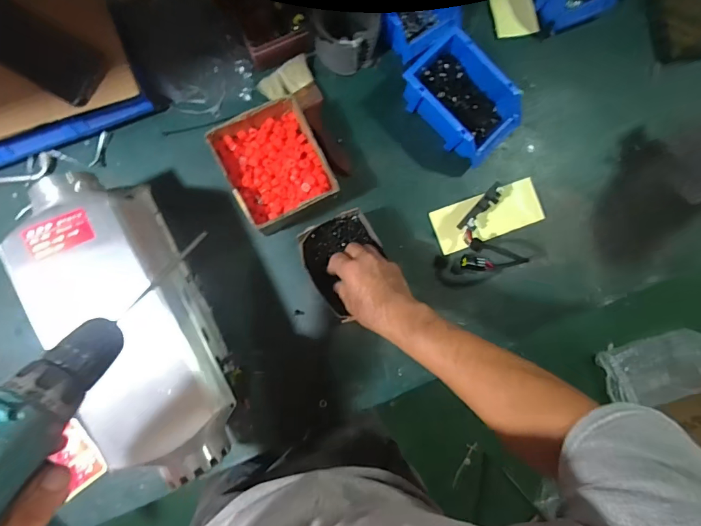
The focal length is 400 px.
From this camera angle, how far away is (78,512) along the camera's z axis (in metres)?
0.61

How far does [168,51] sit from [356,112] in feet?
0.98

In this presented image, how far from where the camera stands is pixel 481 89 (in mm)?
656

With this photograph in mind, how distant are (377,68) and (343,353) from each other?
475 mm

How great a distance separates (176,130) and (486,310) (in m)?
0.58

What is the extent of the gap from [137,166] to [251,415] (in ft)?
1.42

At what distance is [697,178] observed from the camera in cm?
65.4

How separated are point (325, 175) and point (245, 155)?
0.12 meters

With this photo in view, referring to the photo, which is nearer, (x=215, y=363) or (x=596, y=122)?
(x=215, y=363)

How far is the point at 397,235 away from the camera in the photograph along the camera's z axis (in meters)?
0.67

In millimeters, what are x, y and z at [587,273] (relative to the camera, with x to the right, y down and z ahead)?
(413, 18, 702)

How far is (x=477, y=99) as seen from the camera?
2.197 feet

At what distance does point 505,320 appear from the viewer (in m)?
0.69

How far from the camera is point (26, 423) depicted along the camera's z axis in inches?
9.60

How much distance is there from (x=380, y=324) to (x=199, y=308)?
258mm

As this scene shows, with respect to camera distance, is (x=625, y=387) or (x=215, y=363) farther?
(x=625, y=387)

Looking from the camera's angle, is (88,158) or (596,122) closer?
(88,158)

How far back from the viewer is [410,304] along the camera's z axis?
478mm

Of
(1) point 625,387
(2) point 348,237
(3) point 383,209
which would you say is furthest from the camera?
(1) point 625,387

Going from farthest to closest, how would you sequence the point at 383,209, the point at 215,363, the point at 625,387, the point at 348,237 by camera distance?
the point at 625,387, the point at 383,209, the point at 348,237, the point at 215,363

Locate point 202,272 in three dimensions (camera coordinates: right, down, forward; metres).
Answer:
(-0.246, 0.016, 0.672)

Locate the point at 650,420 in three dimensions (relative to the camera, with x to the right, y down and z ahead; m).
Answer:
(0.211, 0.111, 0.283)

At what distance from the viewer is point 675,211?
2.248 feet
